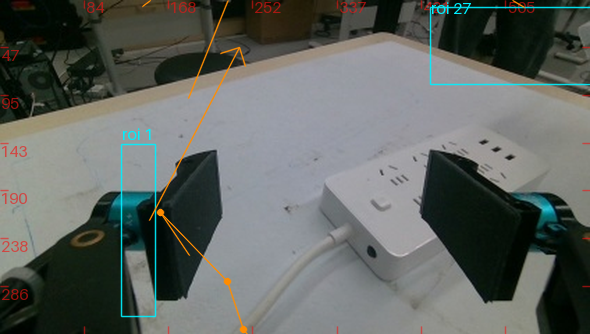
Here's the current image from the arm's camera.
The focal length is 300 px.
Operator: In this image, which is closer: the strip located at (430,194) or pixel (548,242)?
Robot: pixel (548,242)
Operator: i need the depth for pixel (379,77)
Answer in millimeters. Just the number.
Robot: 509
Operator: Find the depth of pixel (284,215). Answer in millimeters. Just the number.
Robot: 255
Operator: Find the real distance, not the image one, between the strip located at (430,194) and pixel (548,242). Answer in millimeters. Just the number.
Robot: 36
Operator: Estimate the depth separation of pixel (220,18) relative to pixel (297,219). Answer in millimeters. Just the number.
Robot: 2748
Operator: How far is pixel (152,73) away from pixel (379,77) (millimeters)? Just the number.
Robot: 2034
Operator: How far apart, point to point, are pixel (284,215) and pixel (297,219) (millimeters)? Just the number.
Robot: 11
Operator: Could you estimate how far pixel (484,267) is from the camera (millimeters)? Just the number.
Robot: 76
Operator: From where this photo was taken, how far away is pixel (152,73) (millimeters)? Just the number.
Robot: 2114
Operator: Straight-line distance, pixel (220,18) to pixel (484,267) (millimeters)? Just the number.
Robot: 3379
